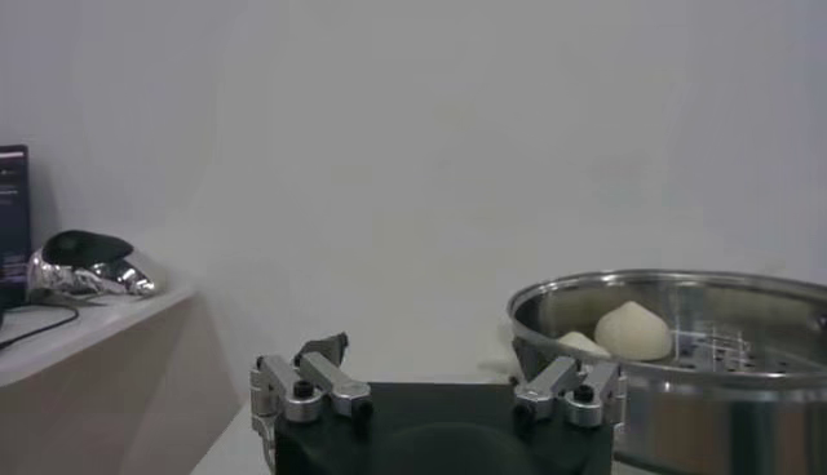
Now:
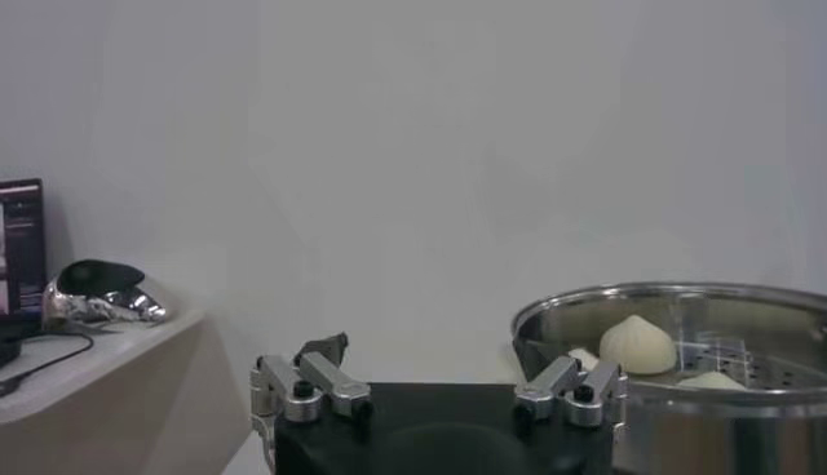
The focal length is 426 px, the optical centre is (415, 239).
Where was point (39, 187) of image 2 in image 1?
[24, 154]
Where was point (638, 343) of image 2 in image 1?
[635, 330]
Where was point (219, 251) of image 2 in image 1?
[210, 226]
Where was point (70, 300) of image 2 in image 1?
[56, 271]
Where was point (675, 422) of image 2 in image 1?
[673, 405]
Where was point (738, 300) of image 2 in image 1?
[736, 289]
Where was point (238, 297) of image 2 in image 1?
[229, 274]
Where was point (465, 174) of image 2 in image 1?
[465, 156]
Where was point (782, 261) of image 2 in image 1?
[778, 255]
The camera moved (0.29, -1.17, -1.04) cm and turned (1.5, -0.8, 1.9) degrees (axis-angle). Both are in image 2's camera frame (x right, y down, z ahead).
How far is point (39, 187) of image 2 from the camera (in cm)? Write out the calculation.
Match in image 1: (24, 154)
Lens distortion: small
Corrected for the turn = (24, 154) rotated by (-1.5, 0.8, -1.9) degrees = (34, 179)
Disparity in y = 179 - 187 = -8 px, too small to triangulate
Estimated depth ≈ 71.1 cm
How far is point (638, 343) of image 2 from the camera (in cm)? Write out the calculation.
Match in image 1: (635, 330)
Lens distortion: small
Corrected for the turn = (635, 330) rotated by (-1.5, 0.8, -1.9) degrees = (647, 335)
Disparity in x = 647 - 638 = 9 px, too small to triangulate
Estimated depth ≈ 46.0 cm
